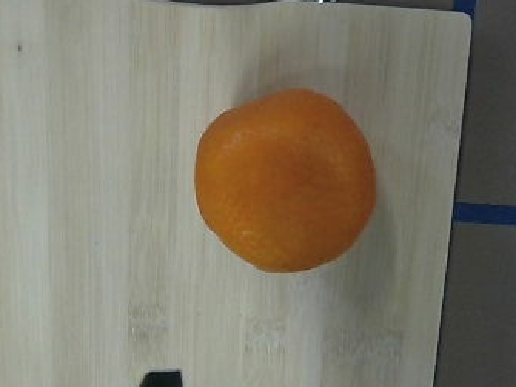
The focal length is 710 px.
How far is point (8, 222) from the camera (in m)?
0.295
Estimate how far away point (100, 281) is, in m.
0.300
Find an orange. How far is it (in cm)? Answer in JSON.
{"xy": [284, 179], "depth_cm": 23.8}
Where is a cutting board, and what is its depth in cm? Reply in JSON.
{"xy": [74, 94], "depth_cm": 27.8}
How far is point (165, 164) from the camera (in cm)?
28.3
